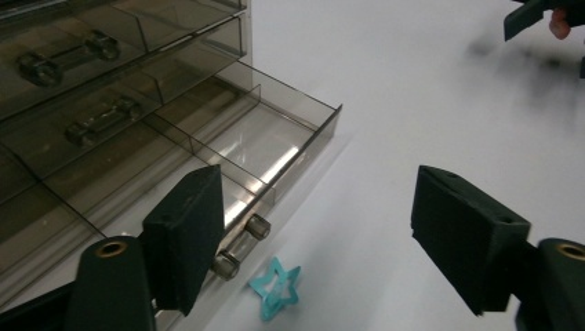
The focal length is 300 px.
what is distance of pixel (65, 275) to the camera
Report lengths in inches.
5.7

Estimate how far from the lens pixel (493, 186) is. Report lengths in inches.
8.2

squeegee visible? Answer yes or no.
No.

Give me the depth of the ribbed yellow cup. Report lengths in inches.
Not in view.

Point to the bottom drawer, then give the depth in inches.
(276, 138), 8.6 inches

